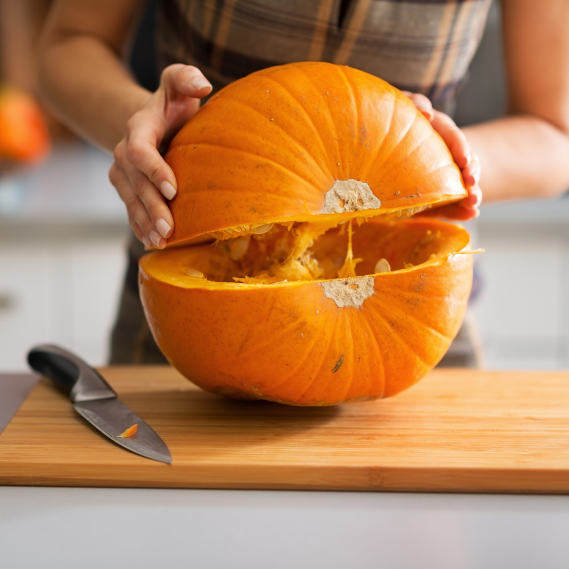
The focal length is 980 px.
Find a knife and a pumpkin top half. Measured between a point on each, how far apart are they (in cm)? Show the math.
Knife: pixel (97, 400), depth ≈ 79.9 cm
Pumpkin top half: pixel (307, 153), depth ≈ 70.8 cm
Offset across the image ≈ 25.4 cm
Depth offset = 79.9 - 70.8 = 9.1 cm
Total distance = sqrt(offset across the image^2 + depth offset^2) = sqrt(25.4^2 + 9.1^2) = 27.0 cm
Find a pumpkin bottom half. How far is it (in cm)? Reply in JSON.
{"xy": [310, 313], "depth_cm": 69.9}
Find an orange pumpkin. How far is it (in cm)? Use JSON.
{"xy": [308, 241], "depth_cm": 77.4}
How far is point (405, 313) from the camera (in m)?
0.720
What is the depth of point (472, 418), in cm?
77.9
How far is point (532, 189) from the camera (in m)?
0.939
